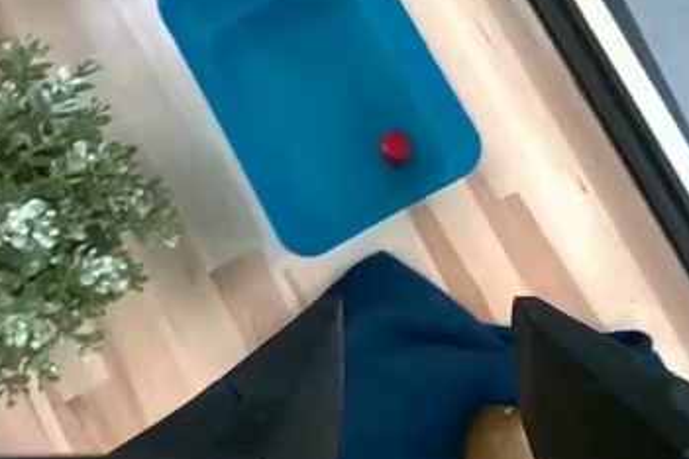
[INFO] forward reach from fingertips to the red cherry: 30cm
